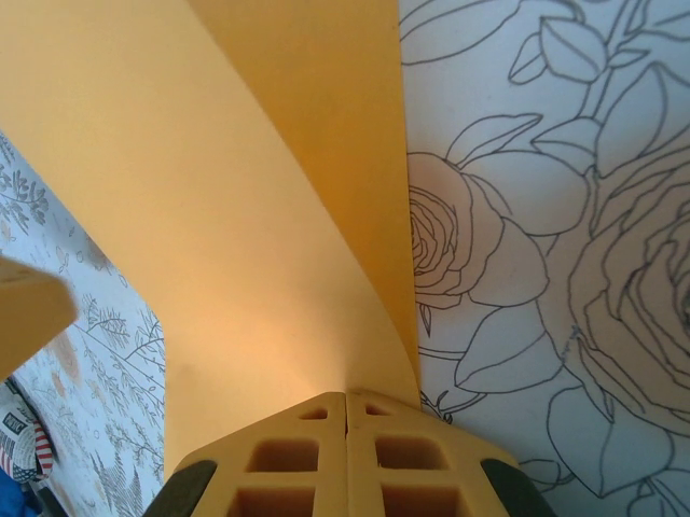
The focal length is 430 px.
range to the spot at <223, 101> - 0.090 m
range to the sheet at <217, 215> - 0.103 m
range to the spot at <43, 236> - 0.205 m
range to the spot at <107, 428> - 0.234 m
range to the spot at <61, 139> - 0.154 m
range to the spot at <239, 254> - 0.101 m
